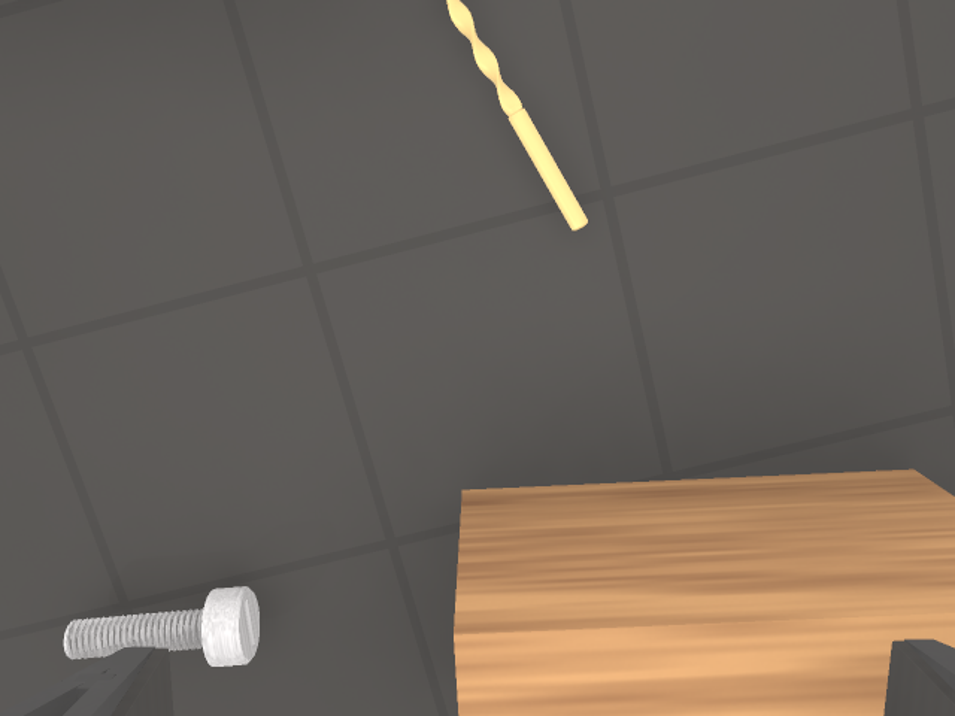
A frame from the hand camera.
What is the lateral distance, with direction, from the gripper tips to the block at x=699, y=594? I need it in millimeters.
Right by 26mm
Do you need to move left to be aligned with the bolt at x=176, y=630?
Yes
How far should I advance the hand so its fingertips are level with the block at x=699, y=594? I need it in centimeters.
1.7cm
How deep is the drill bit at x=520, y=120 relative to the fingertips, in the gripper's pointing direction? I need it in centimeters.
5.9cm
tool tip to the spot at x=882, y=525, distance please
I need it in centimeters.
7.4cm
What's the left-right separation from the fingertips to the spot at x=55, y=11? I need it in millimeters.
Left by 82mm
